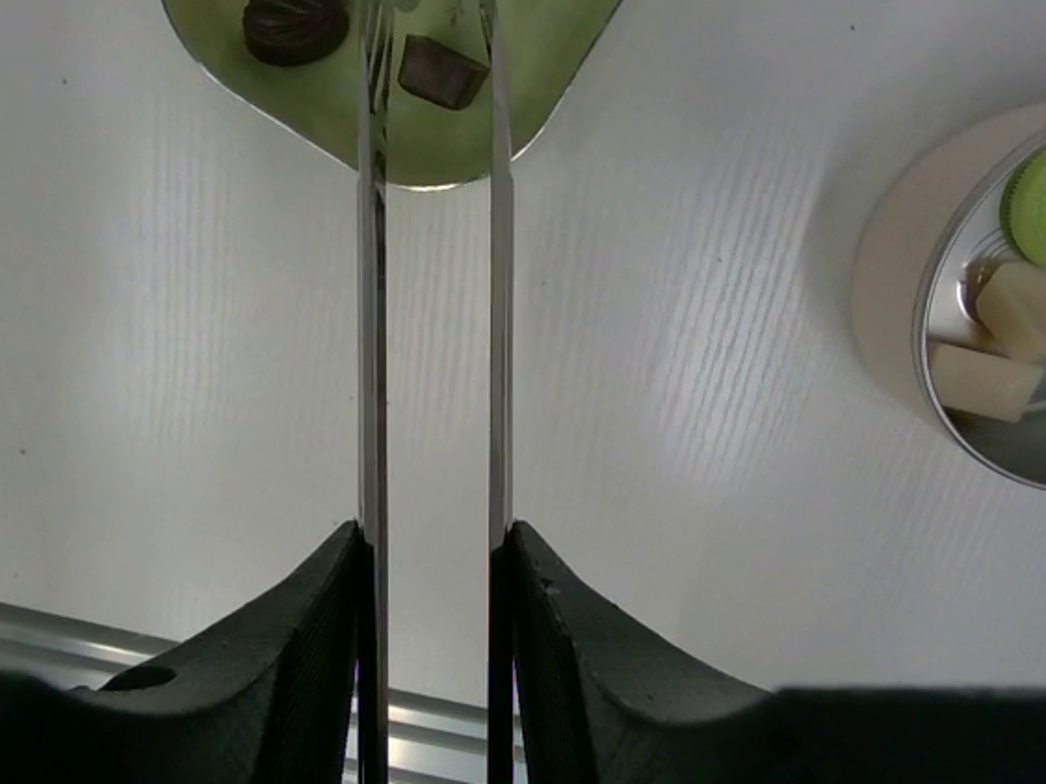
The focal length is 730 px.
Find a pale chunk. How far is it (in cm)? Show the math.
Position in the image: (994, 387)
Endpoints: (975, 412), (989, 355)
Span in the image = sqrt((989 - 975)^2 + (412 - 355)^2) = 59 px
Actual span: about 2.0 cm
Depth = focal length * actual span / span in the image = 730 * 2.0 / 59 = 24.7 cm
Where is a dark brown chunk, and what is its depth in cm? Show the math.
Position in the image: (437, 75)
Endpoints: (404, 57), (475, 93)
Span in the image = sqrt((475 - 404)^2 + (93 - 57)^2) = 80 px
Actual span: about 2.6 cm
Depth = focal length * actual span / span in the image = 730 * 2.6 / 80 = 23.7 cm
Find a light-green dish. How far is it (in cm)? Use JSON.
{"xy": [552, 15], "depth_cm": 24.6}
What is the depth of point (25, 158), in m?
0.293
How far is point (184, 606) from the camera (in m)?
0.360
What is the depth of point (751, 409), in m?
0.288
